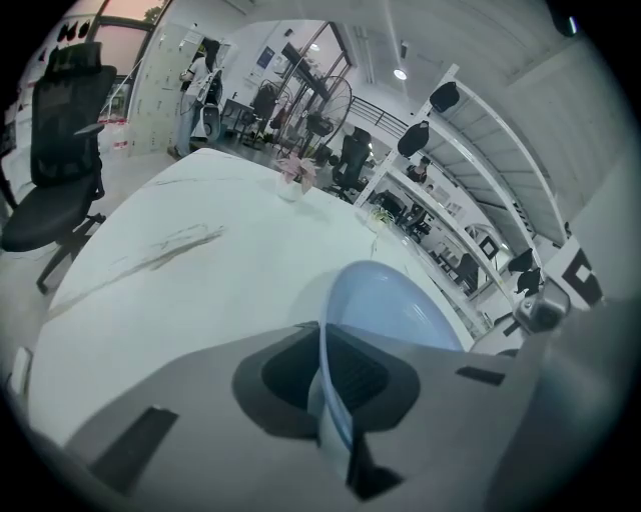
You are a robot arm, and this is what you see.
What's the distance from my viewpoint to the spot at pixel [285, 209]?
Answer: 26.1 cm
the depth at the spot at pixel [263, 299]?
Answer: 12.1 cm
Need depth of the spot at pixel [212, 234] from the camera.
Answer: 13.7 cm
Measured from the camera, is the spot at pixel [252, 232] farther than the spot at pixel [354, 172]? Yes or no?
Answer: no
